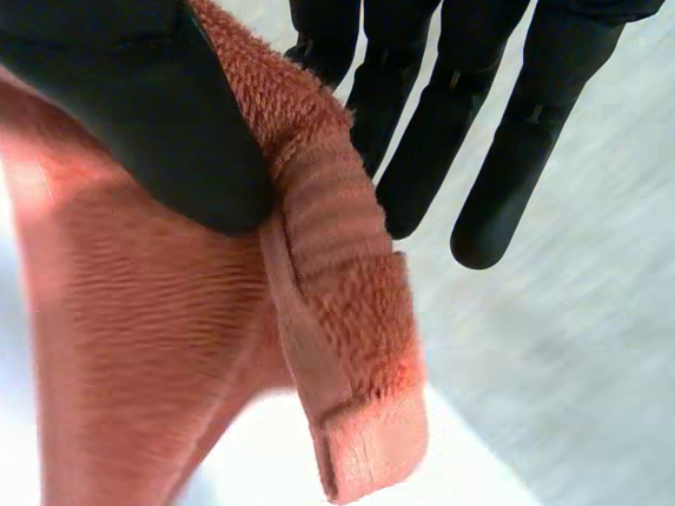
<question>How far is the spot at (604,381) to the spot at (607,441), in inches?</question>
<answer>3 in</answer>
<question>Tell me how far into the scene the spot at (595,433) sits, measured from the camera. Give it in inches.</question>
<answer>21 in</answer>
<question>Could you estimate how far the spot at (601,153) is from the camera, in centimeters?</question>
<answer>53 cm</answer>
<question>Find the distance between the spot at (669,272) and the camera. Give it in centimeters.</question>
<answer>51 cm</answer>
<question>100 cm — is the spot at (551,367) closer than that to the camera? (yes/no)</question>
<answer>yes</answer>
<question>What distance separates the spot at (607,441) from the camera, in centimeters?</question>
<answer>53 cm</answer>
